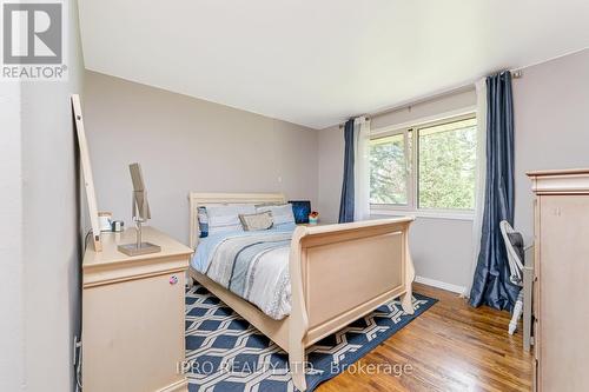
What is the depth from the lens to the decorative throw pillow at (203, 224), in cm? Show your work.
Opposite edges: (201, 206), (204, 237)
Physical size parallel to the image plane ≈ 37.1 cm
Size in pixels = √((204 - 201)² + (237 - 206)²) = 31 px
Focal length ≈ 260 px
Depth = focal length × physical size / size in pixels = 260 × 37.1 / 31 = 311.2 cm
